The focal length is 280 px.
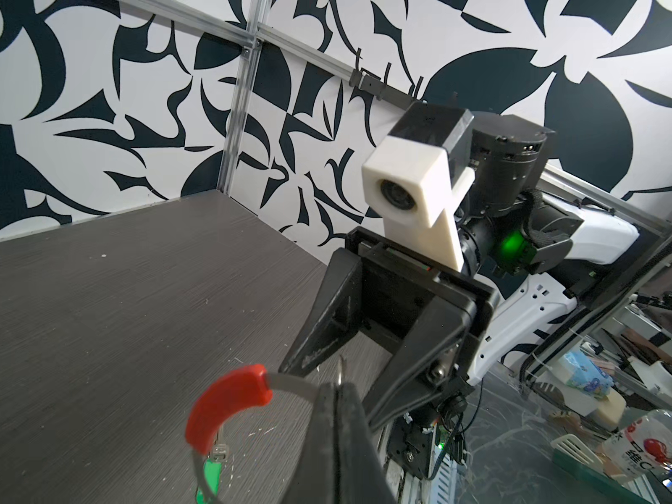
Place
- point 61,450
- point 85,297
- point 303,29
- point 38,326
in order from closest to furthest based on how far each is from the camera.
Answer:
point 61,450
point 38,326
point 85,297
point 303,29

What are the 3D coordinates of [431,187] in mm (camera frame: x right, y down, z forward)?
(39, -25, 114)

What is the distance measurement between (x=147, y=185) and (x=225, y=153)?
0.853 feet

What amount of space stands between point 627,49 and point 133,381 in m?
0.959

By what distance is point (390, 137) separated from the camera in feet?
0.403

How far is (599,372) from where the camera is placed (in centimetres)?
69.1

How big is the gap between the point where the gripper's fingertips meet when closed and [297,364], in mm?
60

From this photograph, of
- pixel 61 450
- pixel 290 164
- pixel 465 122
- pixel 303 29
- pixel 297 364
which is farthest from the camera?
pixel 290 164

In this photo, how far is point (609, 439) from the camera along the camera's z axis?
2.052ft

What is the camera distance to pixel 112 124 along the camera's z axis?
0.574m

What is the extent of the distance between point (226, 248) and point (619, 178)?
85.6cm

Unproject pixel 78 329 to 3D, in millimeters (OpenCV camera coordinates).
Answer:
(-390, 108, 428)

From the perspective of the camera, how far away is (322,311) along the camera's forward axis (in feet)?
0.525

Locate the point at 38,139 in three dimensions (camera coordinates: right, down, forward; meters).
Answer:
(-0.526, -0.186, 0.487)

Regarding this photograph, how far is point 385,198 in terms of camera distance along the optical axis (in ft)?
0.440

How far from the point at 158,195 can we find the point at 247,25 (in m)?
0.483

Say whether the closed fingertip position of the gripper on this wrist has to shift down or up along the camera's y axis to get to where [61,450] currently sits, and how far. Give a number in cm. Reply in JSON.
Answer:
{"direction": "down", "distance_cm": 16.3}

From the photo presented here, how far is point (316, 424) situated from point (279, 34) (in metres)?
0.857

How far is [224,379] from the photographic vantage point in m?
0.127

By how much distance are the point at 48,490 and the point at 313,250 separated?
0.687 meters

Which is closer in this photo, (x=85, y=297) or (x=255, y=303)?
(x=85, y=297)

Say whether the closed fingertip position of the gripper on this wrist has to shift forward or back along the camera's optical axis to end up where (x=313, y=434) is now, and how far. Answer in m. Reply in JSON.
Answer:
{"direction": "back", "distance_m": 0.026}

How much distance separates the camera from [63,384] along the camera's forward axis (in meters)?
0.371

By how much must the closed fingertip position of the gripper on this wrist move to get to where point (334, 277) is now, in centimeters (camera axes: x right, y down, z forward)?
(0.1, -3.3, 7.9)

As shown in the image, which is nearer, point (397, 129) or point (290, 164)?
point (397, 129)

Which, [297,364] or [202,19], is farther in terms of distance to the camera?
[202,19]

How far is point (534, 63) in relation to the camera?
0.545 m
